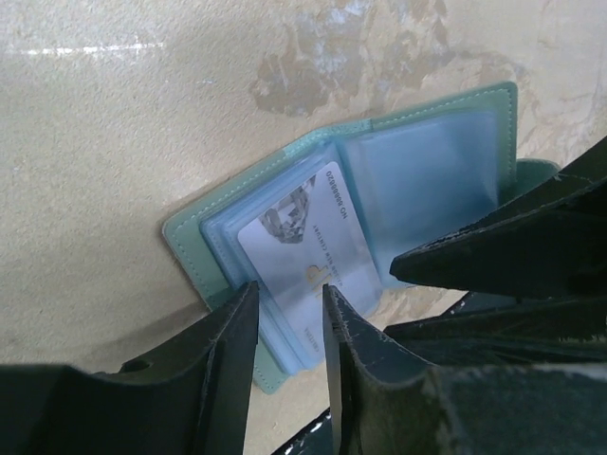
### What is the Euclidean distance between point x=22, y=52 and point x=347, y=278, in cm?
14.6 cm

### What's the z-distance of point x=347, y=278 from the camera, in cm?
18.2 cm

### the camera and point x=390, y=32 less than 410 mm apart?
yes

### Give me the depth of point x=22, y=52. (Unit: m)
0.097 m

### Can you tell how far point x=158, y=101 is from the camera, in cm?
12.1 cm

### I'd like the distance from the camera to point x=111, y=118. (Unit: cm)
11.4 cm

